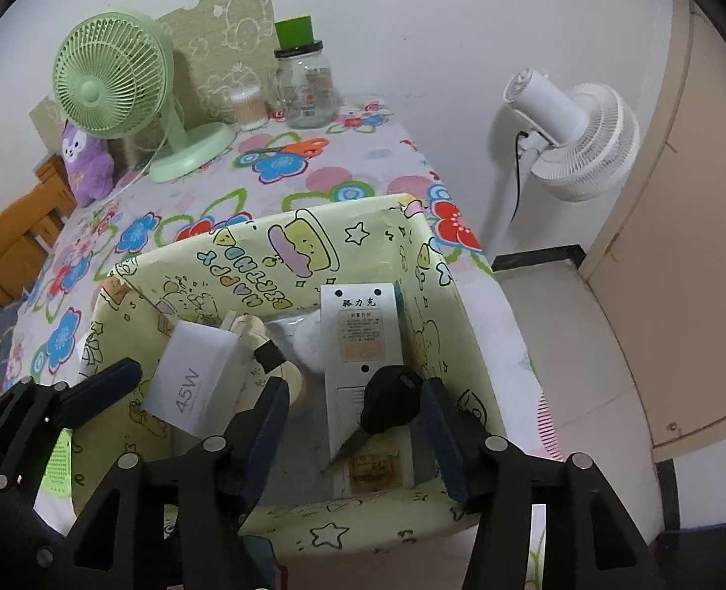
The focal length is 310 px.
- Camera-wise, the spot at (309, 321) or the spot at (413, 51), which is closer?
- the spot at (309, 321)
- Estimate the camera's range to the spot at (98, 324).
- roughly 13 cm
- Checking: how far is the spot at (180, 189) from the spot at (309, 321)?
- roughly 34 cm
